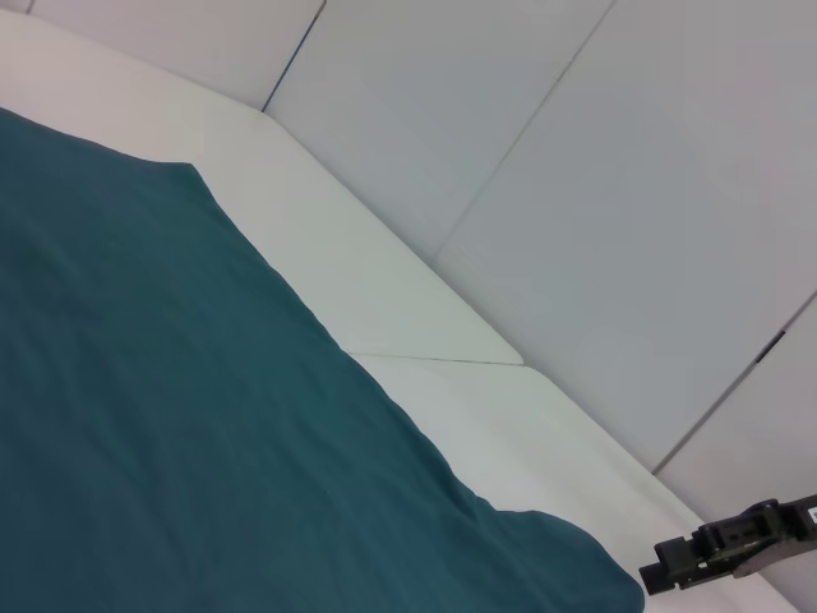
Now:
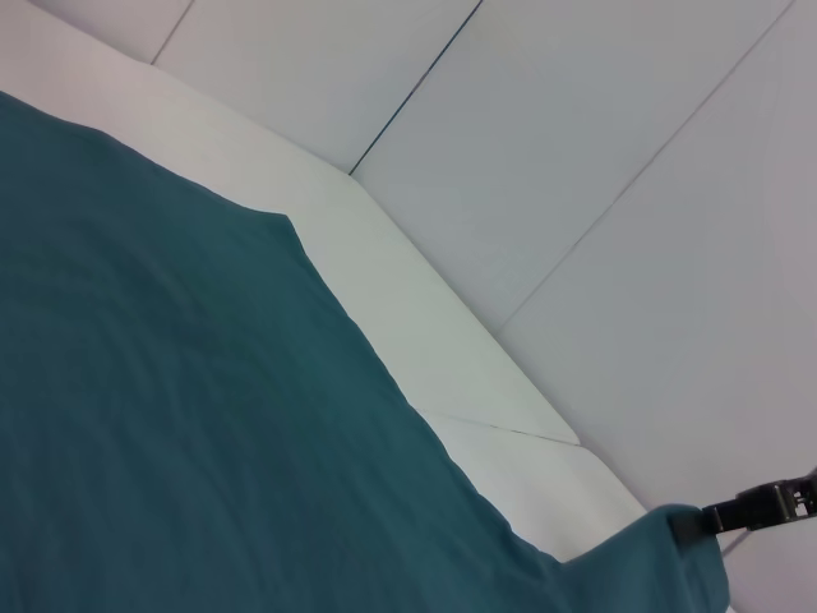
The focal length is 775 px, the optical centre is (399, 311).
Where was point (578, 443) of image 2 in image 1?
[522, 363]
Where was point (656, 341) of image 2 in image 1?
[588, 253]
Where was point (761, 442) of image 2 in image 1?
[697, 341]
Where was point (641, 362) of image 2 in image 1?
[575, 275]
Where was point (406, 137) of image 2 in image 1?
[316, 65]
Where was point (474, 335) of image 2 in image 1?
[407, 267]
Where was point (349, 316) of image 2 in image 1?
[270, 264]
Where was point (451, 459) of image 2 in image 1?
[391, 400]
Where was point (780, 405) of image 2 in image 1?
[713, 303]
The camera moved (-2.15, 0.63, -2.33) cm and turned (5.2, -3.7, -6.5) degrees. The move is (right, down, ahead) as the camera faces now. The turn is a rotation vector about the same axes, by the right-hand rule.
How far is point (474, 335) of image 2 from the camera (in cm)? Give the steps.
Match in image 1: (407, 267)
Lens distortion: small
Corrected for the turn = (407, 267) rotated by (-5.2, 3.7, 6.5) degrees = (458, 341)
Parallax in x = 458 - 474 = -16 px
Pixels from centre = 458 - 399 = 59 px
Depth = (focal length × move right - pixels from centre × move ahead) / parallax = (775 × (-2.15) - 59 × (-2.33)) / (-16) = (-1666.25 - (-137.47)) / (-16) = -1528.78 / (-16) = 95.5 cm
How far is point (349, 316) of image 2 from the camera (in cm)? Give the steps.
Match in image 1: (270, 264)
Lens distortion: small
Corrected for the turn = (270, 264) rotated by (-5.2, 3.7, 6.5) degrees = (323, 323)
Parallax in x = 323 - 349 = -26 px
Pixels from centre = 323 - 399 = -76 px
Depth = (focal length × move right - pixels from centre × move ahead) / parallax = (775 × (-2.15) - (-76) × (-2.33)) / (-26) = (-1666.25 - 177.08) / (-26) = -1843.33 / (-26) = 70.9 cm
